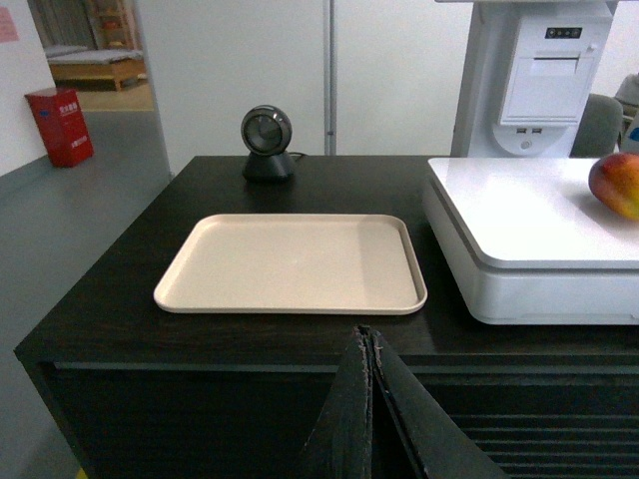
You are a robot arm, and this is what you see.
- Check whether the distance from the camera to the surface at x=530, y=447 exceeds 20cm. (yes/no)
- yes
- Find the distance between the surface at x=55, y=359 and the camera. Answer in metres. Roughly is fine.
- 0.39m
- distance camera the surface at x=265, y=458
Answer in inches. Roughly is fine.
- 17in
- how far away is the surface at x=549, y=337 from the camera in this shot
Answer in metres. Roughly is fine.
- 0.39m
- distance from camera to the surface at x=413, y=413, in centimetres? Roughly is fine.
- 7cm
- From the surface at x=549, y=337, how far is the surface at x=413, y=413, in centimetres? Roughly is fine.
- 39cm
